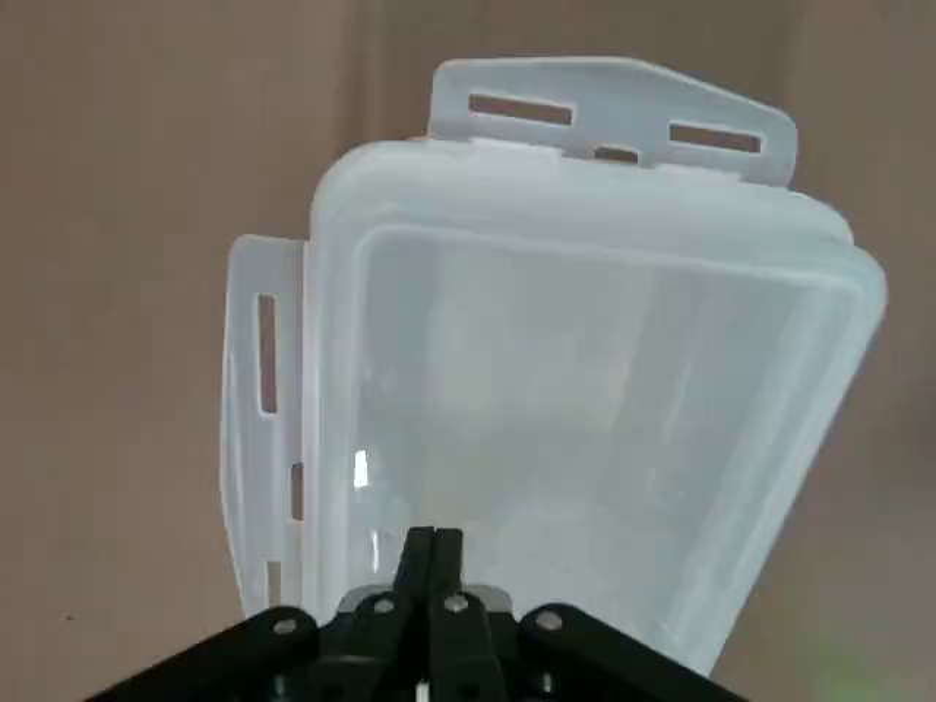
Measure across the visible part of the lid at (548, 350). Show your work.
Actual size ≈ 16.8 cm
Edges: (228, 307), (844, 390)
Size in the image = √((844 - 228)² + (390 - 307)²) = 622 px
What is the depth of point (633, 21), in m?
0.226
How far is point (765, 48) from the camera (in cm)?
23.2
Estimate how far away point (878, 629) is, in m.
0.400
